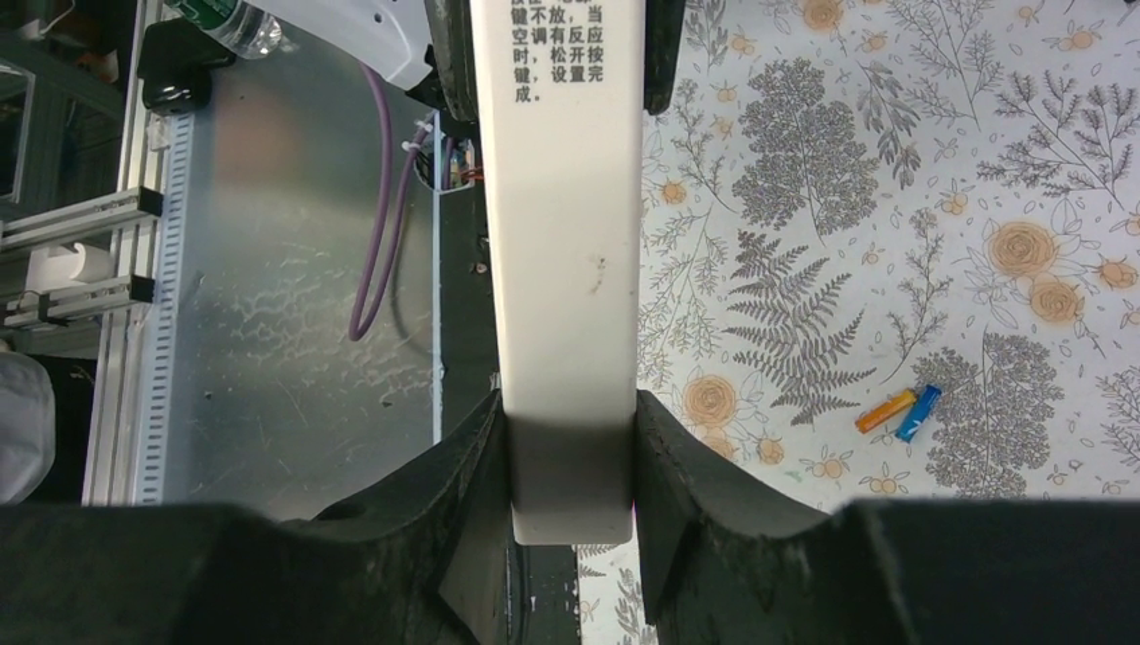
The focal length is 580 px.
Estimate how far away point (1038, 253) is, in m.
0.394
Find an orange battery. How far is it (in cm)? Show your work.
Position in the image: (873, 419)
Edges: (859, 428), (914, 394)
Apparent span = sqrt((914 - 859)**2 + (428 - 394)**2) = 65 px
Actual span ~ 4.3 cm
Distance from the camera = focal length * actual span / apparent span = 580 * 4.3 / 65 = 38.4 cm
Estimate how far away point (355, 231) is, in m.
0.589
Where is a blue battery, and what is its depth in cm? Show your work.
Position in the image: (932, 393)
Edges: (901, 440), (936, 387)
Apparent span = sqrt((936 - 901)**2 + (440 - 387)**2) = 64 px
Actual span ~ 4.3 cm
Distance from the camera = focal length * actual span / apparent span = 580 * 4.3 / 64 = 39.0 cm
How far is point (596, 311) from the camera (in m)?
0.115
